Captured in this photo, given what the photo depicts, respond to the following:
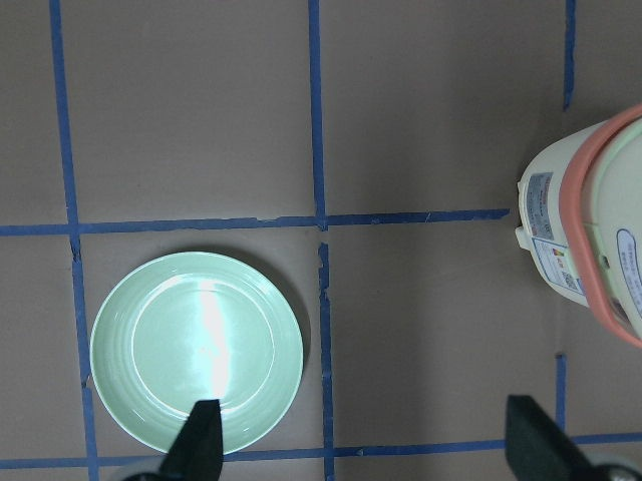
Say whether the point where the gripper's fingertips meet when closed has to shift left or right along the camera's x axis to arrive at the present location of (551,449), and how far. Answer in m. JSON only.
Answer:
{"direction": "right", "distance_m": 0.045}

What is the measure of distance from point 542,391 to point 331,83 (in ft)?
1.25

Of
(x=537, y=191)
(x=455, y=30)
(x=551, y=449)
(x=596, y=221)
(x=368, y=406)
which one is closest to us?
(x=551, y=449)

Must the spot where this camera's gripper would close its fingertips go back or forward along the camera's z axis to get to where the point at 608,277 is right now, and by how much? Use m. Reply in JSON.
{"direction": "forward", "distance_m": 0.157}

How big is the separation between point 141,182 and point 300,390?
0.26 meters

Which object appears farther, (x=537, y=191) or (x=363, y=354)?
(x=363, y=354)

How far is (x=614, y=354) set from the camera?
0.48 metres

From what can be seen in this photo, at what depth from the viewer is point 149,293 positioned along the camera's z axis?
0.46 m

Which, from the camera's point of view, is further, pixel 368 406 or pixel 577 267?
pixel 368 406

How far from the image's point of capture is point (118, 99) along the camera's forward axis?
0.44m

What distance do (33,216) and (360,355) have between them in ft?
1.15

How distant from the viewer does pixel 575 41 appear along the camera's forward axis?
1.465ft

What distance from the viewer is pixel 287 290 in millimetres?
465

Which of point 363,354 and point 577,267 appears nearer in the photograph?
point 577,267

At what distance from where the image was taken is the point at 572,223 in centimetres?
31.9

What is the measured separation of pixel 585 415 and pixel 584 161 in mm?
308

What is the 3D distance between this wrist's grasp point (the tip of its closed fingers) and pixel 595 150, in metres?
0.26

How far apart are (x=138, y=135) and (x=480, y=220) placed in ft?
1.13

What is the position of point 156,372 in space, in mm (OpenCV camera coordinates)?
(-169, 134, 467)

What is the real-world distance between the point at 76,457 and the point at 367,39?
0.51 m

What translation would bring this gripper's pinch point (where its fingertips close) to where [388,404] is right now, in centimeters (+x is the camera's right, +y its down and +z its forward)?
(5.4, 11.2, 31.9)

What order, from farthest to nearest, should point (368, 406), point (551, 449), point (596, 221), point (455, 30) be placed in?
point (368, 406) → point (455, 30) → point (596, 221) → point (551, 449)

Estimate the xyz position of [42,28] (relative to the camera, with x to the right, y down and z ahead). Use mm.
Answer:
(-266, -199, 434)

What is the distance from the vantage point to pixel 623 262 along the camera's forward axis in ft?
0.98

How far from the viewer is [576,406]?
484 mm

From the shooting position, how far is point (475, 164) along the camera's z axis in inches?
17.98

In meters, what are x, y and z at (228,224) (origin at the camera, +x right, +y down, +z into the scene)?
(-0.096, -0.014, 0.457)
